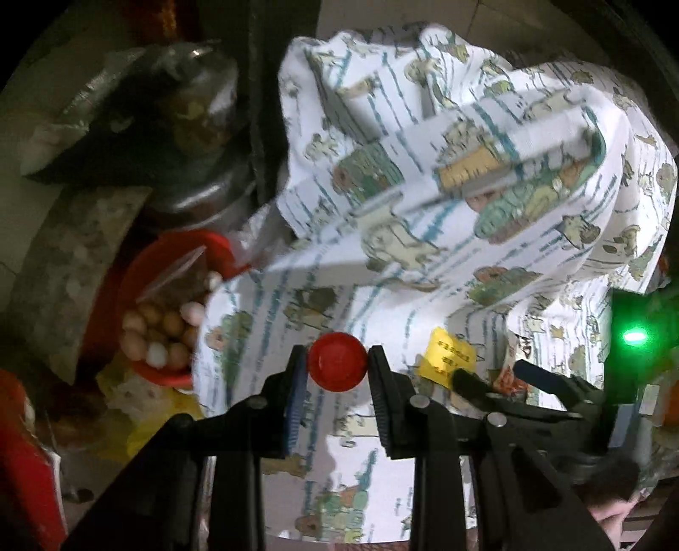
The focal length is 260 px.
* **the spot at pixel x=187, y=266 vs the spot at pixel x=476, y=116 farther:** spot at pixel x=187, y=266
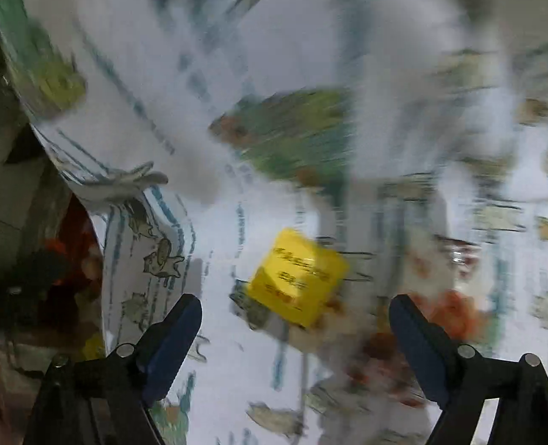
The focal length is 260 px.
* **the spot at pixel x=286, y=98 vs the spot at pixel x=466, y=321 farther:** spot at pixel x=466, y=321
